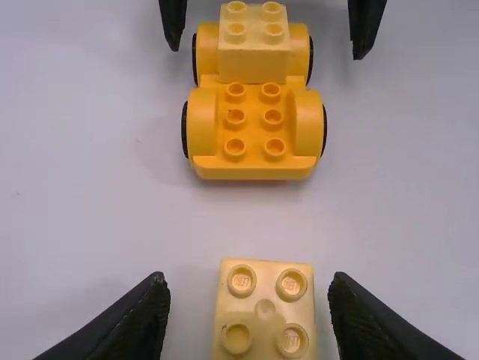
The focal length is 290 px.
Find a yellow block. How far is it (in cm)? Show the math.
Location: (250, 131)
Edges: (186, 127), (324, 128)
Apparent size = √((324 - 186)² + (128 - 127)²) = 138 px
True size ≈ 5.5 cm
Depth = focal length · true size / apparent size = 290 · 5.5 / 138 = 11.6 cm
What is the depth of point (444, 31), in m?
0.199
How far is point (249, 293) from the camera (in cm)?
9.3
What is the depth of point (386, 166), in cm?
14.4
